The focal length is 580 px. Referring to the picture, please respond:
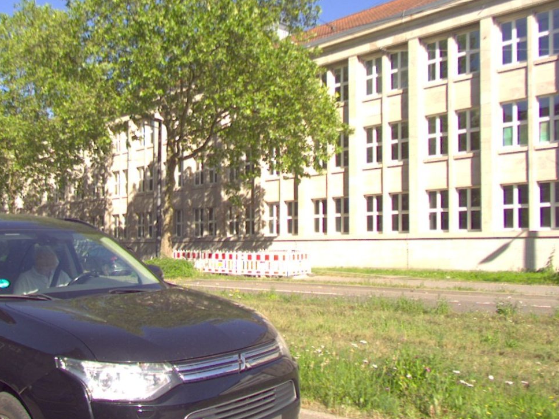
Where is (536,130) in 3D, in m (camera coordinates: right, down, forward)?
(10.44, -3.17, 26.96)

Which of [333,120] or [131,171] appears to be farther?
[131,171]

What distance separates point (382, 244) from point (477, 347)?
22.2 m

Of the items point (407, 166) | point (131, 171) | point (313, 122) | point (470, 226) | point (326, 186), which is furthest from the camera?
point (131, 171)

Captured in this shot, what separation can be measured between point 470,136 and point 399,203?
4.40 metres

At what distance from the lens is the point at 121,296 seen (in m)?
4.35

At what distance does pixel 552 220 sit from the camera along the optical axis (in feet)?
86.7

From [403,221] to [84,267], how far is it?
1056 inches

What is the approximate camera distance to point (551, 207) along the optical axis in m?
26.4

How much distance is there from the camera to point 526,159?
1062 inches

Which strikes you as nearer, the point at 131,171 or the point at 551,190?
the point at 551,190

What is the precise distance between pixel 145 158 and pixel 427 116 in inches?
865

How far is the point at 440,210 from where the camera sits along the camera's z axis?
2930 centimetres

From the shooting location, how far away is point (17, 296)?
491cm

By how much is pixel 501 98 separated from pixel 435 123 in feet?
9.79

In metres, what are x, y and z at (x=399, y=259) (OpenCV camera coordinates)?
(5.63, 2.42, 29.84)

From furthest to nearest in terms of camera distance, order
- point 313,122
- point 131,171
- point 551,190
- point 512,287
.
point 131,171, point 551,190, point 313,122, point 512,287

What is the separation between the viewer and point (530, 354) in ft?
25.1

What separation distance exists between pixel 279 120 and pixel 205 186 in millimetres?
18735

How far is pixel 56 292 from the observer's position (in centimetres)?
409

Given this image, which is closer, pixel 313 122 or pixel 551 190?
pixel 313 122

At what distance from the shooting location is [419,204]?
1162 inches

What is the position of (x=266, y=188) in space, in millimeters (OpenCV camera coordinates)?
(-894, -1215, 35797)
